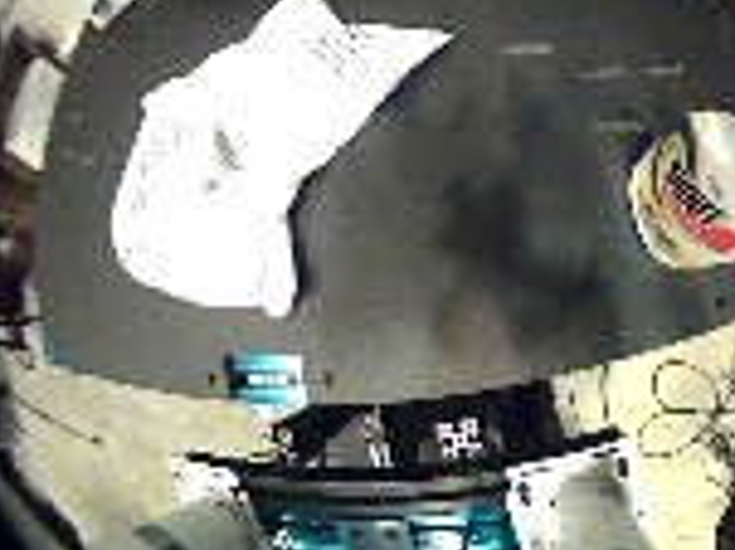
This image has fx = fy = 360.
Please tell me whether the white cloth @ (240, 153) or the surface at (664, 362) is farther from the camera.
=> The surface at (664, 362)
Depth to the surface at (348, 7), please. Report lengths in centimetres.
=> Approximately 38.9 cm
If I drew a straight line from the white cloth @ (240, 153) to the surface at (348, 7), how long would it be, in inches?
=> Approximately 8.5 in
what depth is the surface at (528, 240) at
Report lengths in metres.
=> Approximately 0.300 m
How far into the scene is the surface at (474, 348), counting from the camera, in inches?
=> Approximately 12.4 in
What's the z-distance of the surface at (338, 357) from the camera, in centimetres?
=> Approximately 36.1 cm
